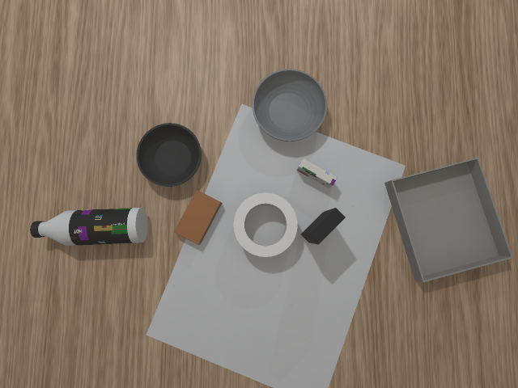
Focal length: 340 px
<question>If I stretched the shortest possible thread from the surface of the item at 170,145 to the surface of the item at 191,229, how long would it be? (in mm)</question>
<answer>24</answer>
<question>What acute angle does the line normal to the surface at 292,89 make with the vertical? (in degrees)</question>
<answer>30</answer>
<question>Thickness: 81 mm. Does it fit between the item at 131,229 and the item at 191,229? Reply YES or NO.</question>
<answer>NO</answer>
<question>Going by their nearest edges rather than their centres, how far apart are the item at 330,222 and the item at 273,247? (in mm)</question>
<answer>13</answer>
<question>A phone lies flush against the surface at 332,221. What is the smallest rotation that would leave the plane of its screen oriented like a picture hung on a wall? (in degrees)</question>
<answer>90</answer>
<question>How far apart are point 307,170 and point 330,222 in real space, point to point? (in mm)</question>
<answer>122</answer>
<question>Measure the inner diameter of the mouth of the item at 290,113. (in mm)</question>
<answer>135</answer>
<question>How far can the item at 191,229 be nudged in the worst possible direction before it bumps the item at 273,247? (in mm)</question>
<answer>36</answer>
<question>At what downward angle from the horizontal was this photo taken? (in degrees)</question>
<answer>83</answer>
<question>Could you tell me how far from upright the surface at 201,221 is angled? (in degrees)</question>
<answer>90</answer>
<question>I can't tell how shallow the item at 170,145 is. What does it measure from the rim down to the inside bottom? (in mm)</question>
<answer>31</answer>
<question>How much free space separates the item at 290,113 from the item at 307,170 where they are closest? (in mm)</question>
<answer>36</answer>
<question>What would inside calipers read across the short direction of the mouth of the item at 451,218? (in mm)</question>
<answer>164</answer>
